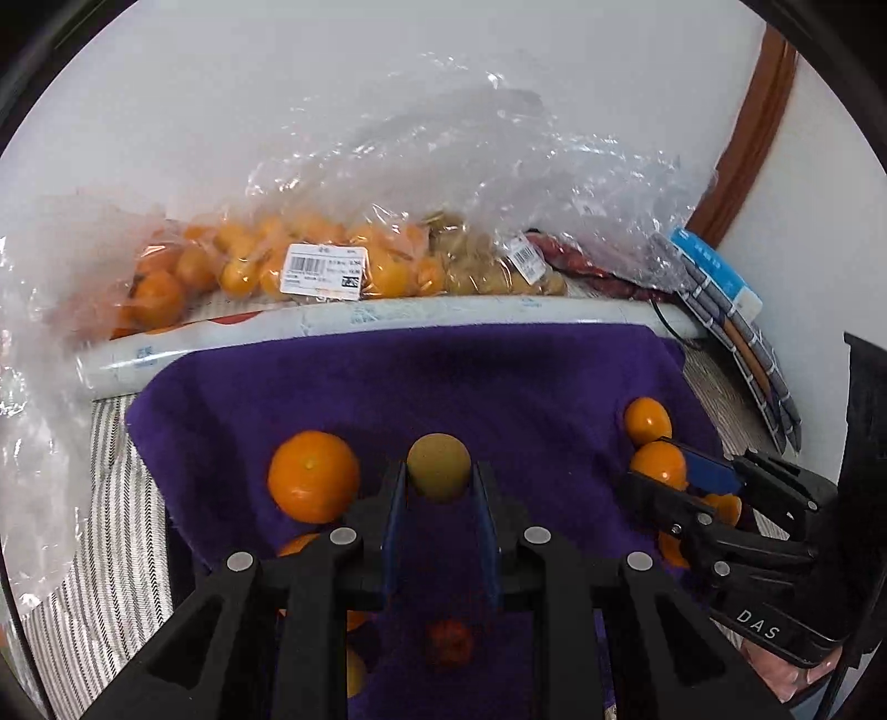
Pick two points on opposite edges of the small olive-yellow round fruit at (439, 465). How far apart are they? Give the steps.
Physical span ~ 2.5 cm
Opposite edges: (429, 434), (450, 499)
Span in the image = sqrt((450 - 429)**2 + (499 - 434)**2) = 68 px
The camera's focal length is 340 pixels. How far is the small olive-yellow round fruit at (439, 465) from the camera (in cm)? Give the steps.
Distance from the camera = focal length * physical span / span in the image = 340 * 2.5 / 68 = 12.5 cm
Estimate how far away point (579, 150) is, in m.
0.26
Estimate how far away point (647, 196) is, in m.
0.29
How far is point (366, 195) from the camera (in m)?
0.23
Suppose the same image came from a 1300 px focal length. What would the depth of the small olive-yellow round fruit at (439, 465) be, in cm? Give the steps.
Distance from the camera = focal length * physical span / span in the image = 1300 * 2.5 / 68 = 47.8 cm
